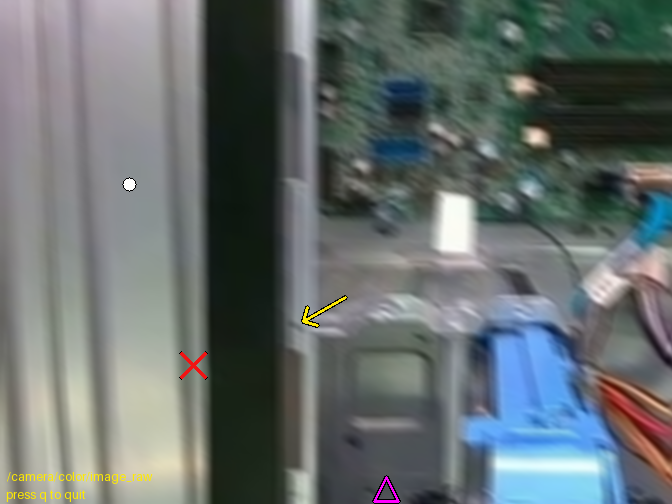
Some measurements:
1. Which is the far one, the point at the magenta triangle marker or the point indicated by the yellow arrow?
The point at the magenta triangle marker.
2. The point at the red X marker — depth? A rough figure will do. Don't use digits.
Seventeen inches.
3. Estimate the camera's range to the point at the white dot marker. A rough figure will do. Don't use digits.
Sixteen inches.
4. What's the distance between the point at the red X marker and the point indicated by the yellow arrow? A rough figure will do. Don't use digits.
Eight inches.
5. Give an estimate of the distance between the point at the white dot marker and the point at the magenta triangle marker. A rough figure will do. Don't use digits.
Seven inches.
